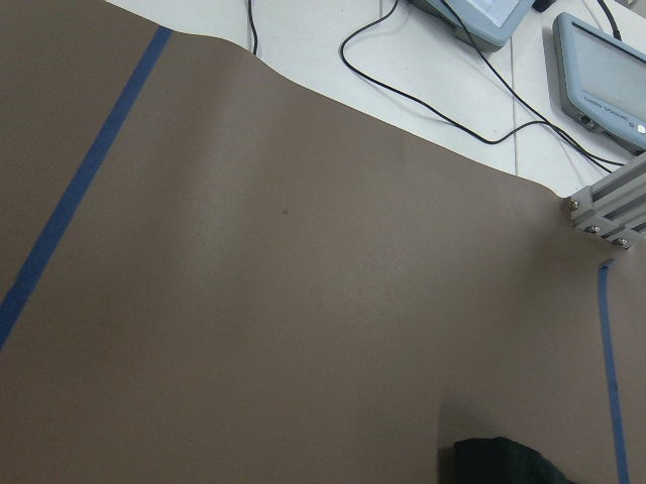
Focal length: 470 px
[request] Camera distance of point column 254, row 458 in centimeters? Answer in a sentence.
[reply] The depth of point column 254, row 458 is 24.5 centimetres.
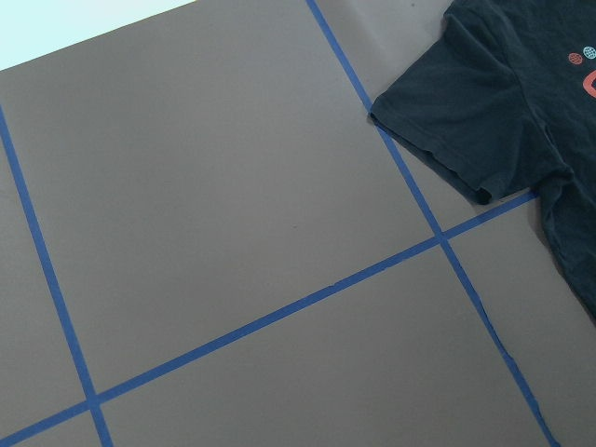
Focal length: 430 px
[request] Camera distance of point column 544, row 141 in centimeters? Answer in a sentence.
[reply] The depth of point column 544, row 141 is 49.8 centimetres.
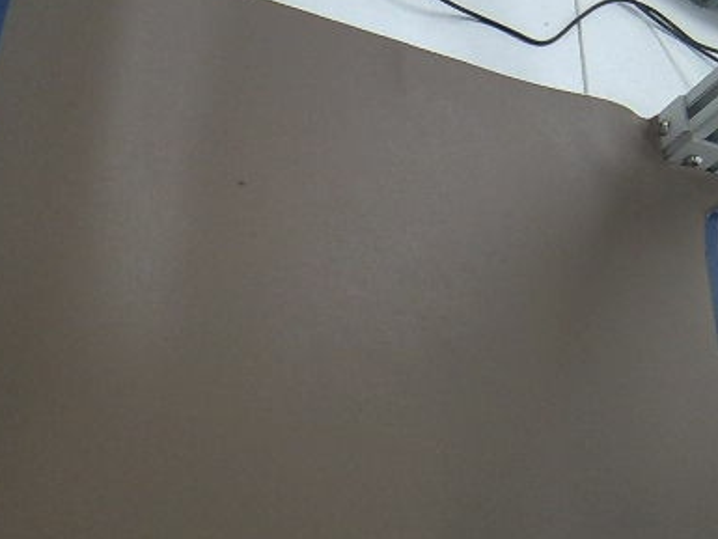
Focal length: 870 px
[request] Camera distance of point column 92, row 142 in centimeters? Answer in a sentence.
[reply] The depth of point column 92, row 142 is 38.3 centimetres.
